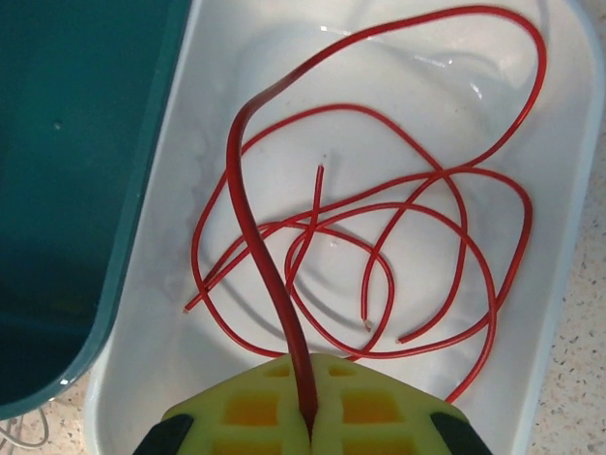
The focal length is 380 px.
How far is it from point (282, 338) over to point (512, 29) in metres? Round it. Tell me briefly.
Point (512, 29) lies at a distance from point (282, 338) of about 0.18 meters.

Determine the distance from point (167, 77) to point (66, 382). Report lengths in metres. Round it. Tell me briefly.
The real-world distance between point (167, 77) and point (66, 382) is approximately 0.11 meters.

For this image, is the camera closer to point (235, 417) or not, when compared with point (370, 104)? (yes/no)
yes

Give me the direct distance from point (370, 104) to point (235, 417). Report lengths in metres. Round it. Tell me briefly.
As the crow flies, point (370, 104) to point (235, 417) is 0.18 meters.

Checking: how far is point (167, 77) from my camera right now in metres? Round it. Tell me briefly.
From the lens, point (167, 77) is about 0.14 meters away.

